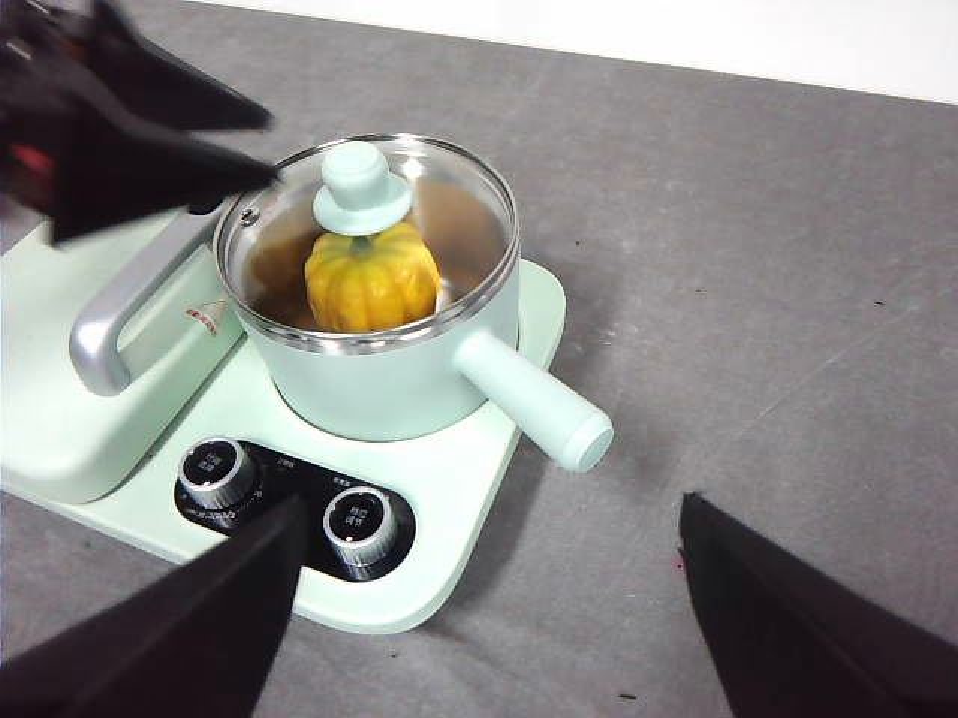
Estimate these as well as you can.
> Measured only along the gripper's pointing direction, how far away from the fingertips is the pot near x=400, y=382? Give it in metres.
0.201
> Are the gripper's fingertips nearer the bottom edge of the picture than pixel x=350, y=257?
yes
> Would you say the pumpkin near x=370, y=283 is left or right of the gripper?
left
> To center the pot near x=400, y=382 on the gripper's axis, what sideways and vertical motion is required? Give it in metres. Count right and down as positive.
[-0.045, 0.060]
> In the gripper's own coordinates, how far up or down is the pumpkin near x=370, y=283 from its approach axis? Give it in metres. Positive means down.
0.028
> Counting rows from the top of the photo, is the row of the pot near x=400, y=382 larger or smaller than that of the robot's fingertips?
smaller
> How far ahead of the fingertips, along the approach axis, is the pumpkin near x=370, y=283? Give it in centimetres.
26.9
